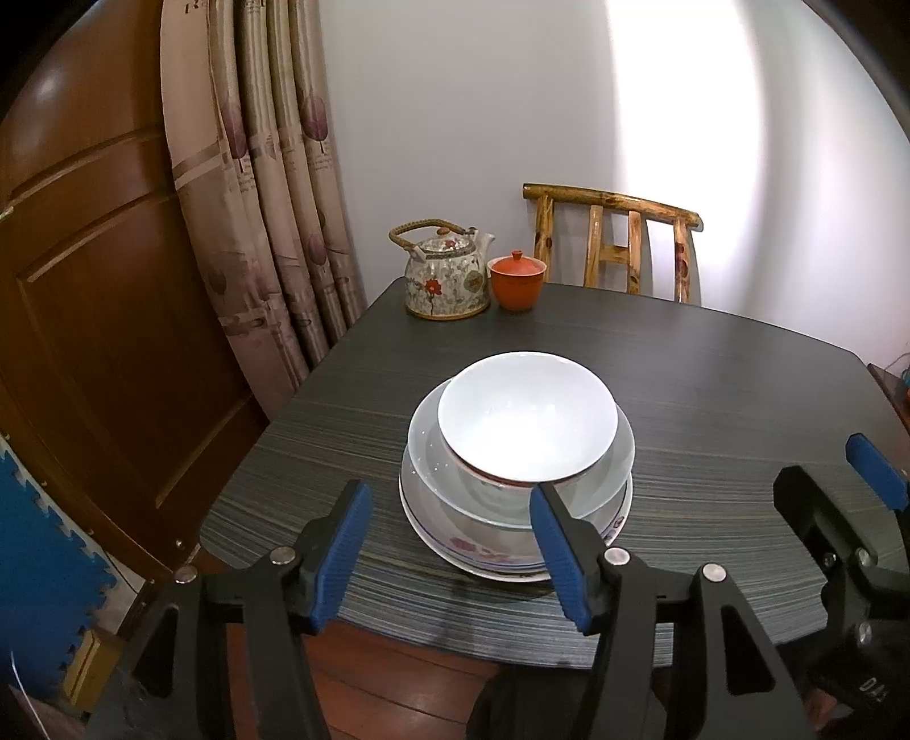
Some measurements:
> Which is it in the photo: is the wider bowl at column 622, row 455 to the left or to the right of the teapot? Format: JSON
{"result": "right"}
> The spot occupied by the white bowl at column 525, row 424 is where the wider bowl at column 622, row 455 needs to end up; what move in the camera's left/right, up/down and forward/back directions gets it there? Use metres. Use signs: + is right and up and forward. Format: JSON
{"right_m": -0.061, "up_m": 0.019, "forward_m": 0.022}
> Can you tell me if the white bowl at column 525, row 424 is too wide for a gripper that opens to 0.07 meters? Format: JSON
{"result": true}
